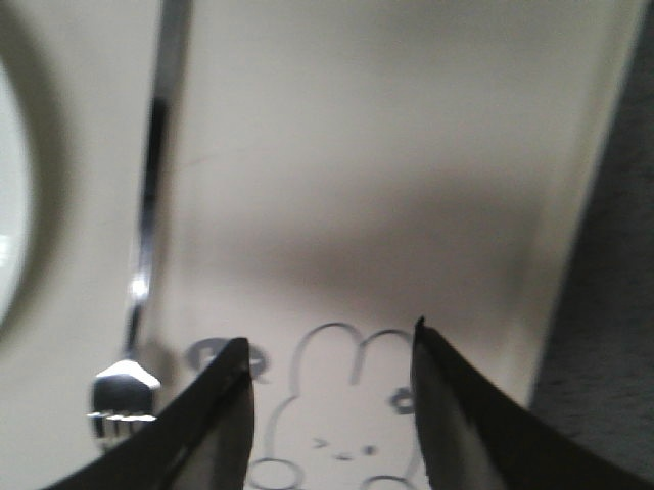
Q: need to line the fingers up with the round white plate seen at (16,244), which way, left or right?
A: left
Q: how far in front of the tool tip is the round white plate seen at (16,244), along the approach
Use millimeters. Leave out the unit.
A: 67
